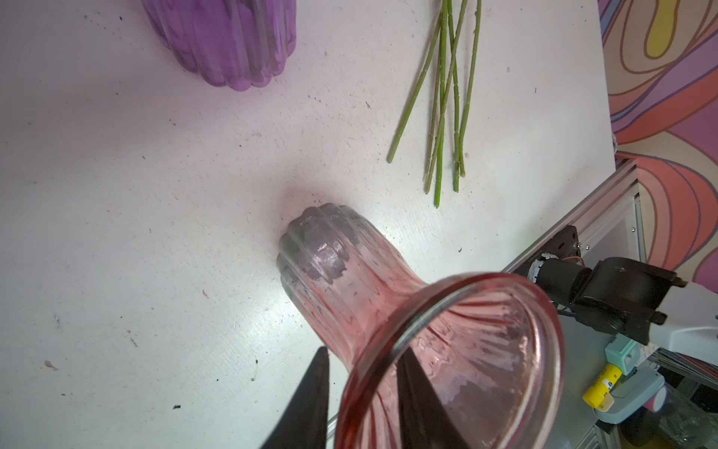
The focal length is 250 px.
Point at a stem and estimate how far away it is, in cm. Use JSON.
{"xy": [420, 81], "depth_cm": 28.8}
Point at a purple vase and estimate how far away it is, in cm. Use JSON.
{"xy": [230, 39], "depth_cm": 15.4}
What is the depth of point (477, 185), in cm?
35.1
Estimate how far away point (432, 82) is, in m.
0.303
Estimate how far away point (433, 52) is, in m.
0.295
